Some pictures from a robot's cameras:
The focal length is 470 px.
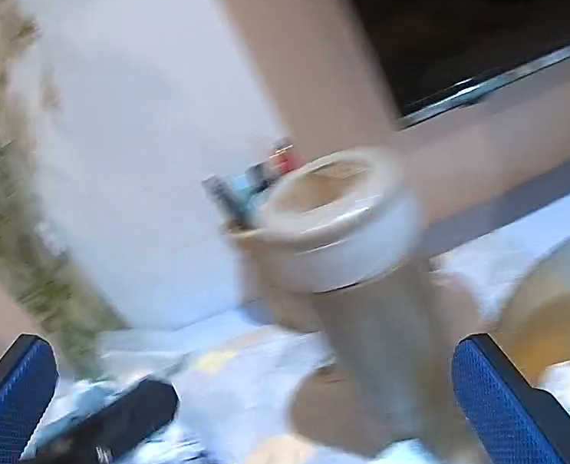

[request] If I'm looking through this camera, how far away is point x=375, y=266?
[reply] ~194 millimeters
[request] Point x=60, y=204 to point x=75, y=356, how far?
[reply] ~174 millimeters
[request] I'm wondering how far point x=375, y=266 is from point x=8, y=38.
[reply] ~409 millimeters
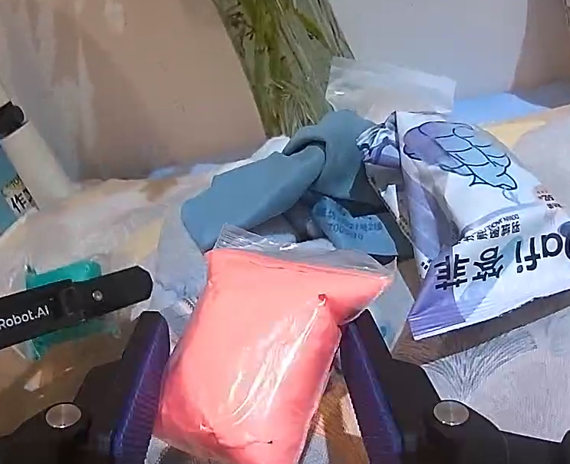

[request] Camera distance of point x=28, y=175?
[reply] ~464 millimeters
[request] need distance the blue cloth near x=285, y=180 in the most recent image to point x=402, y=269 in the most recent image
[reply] ~70 millimeters
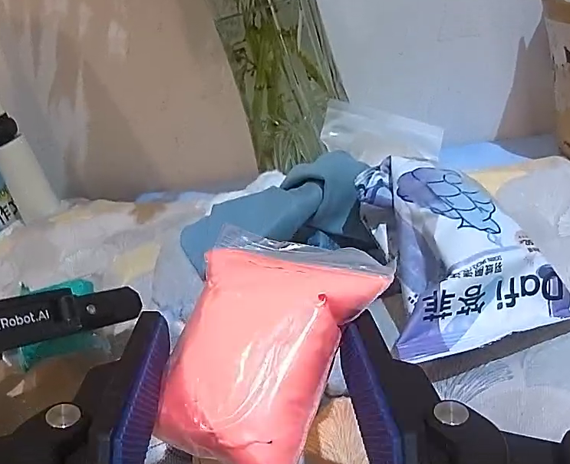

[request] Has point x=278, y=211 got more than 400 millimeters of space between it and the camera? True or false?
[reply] false
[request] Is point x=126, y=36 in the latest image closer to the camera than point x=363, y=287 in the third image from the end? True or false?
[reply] false
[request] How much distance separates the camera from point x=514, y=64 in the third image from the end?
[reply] ~311 millimeters
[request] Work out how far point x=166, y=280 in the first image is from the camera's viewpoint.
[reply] ~523 millimeters
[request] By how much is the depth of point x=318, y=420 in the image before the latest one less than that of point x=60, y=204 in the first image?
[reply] 300 millimeters
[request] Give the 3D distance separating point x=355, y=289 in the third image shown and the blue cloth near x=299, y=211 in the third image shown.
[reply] ~109 millimeters
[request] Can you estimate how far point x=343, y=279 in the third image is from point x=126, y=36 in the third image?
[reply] ~393 millimeters
